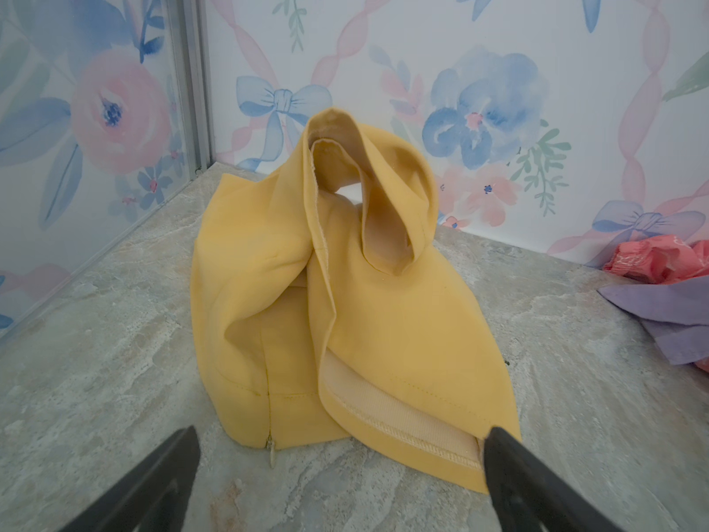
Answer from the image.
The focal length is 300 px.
Prompt: Give me the depth of the spot at 70,220.
Response: About 29.7 cm

Prompt: What is the depth value of the spot at 385,147?
Response: About 23.2 cm

Prompt: quick check: the spot at 559,131 or the spot at 40,170 closer to cam?
Response: The spot at 40,170

Prompt: Is distance camera to the spot at 612,506 smaller than 53 cm? (yes/no)
Response: Yes

Prompt: I'm wondering how far the spot at 301,112 is from the spot at 306,86.
Response: About 3.3 cm

